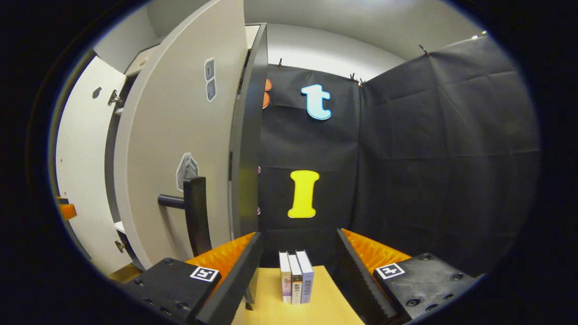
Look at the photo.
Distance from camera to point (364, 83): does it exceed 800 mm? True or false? true
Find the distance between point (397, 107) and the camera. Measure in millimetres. 741 mm
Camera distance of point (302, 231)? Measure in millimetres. 975 mm
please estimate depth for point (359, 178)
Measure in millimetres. 1037 mm
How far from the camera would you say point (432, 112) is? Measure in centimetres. 52 cm
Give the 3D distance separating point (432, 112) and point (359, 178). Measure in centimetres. 68 cm
